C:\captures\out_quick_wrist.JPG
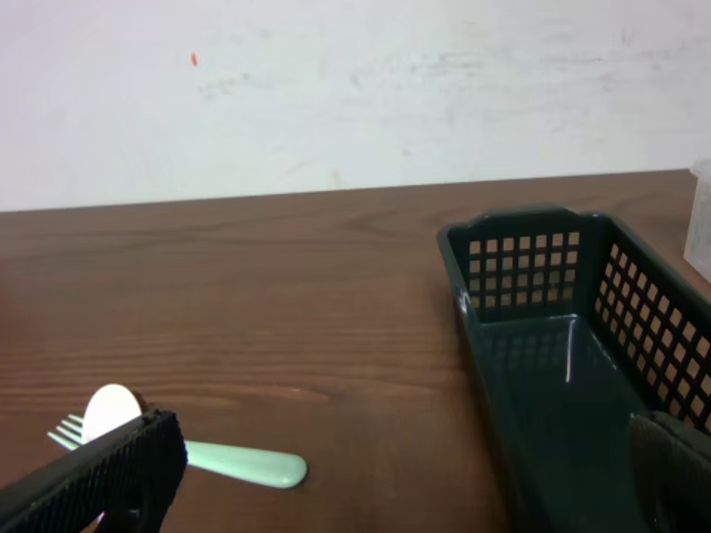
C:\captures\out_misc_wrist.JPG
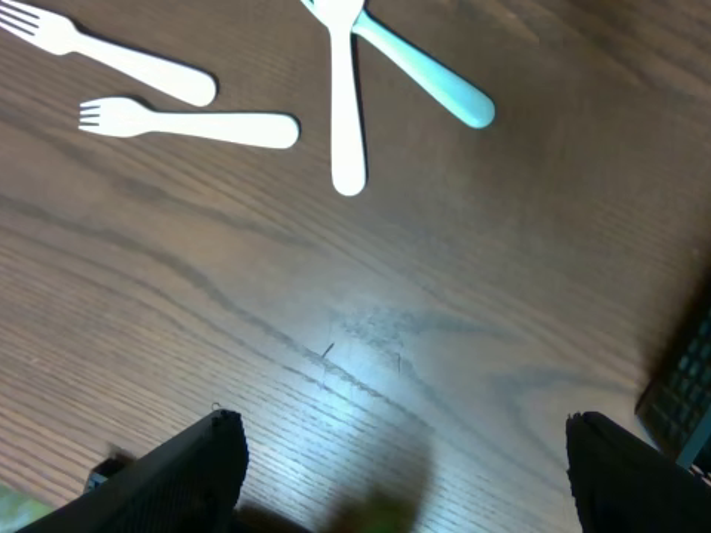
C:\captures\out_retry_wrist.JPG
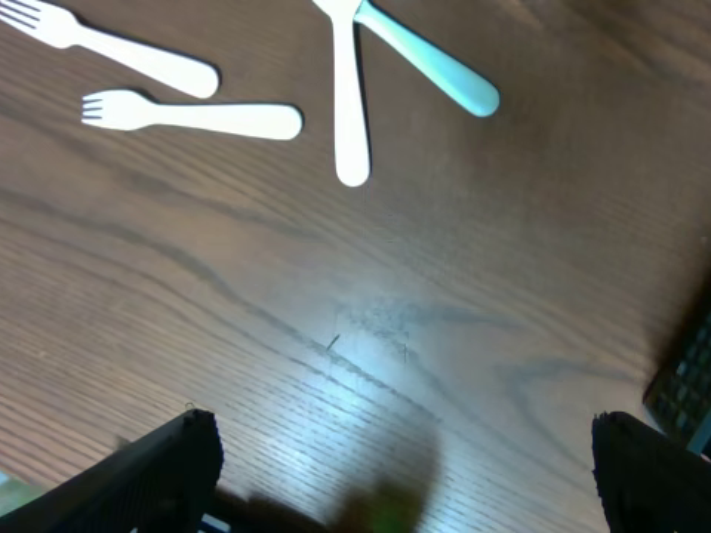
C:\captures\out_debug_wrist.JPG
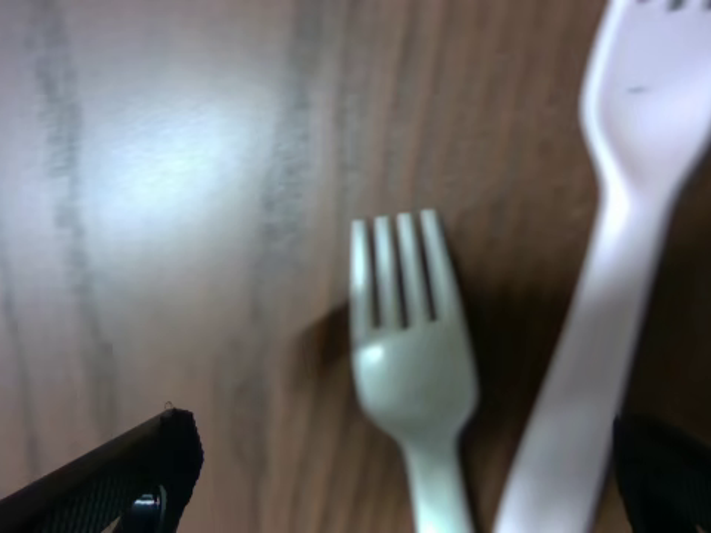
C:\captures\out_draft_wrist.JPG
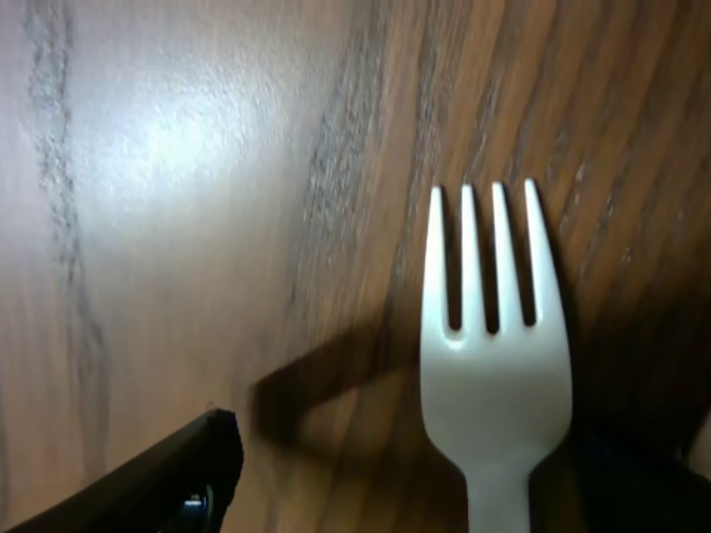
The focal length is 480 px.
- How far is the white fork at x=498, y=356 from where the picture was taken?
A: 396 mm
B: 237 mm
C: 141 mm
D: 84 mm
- D
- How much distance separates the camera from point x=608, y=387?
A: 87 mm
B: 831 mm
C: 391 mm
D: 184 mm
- A
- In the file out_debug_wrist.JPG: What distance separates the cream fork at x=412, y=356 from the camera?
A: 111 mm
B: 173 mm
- A
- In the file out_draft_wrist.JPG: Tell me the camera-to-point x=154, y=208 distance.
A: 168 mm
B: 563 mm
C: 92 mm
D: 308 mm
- C
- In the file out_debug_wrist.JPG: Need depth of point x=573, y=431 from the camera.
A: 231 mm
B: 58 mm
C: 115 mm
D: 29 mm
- C
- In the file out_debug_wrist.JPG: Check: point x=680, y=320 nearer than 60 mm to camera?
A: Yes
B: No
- B
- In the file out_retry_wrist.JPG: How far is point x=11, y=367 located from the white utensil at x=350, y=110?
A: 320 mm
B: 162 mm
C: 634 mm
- A
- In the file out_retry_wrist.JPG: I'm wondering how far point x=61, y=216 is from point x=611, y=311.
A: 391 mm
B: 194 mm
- A
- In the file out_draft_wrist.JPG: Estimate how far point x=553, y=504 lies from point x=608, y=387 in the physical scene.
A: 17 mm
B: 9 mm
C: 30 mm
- C
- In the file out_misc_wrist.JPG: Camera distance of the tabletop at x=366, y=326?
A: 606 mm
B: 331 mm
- B
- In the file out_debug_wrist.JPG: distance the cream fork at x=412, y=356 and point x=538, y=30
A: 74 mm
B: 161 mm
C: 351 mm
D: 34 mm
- A
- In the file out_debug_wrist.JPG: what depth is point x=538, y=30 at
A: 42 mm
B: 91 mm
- B
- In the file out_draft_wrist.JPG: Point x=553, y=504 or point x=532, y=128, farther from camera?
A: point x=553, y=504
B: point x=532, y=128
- A
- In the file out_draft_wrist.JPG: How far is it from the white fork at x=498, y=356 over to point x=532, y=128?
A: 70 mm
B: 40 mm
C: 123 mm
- B
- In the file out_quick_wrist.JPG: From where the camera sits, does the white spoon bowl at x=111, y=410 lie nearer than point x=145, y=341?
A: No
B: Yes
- B
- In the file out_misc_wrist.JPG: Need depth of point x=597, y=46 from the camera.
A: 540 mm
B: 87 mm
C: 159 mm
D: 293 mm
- D
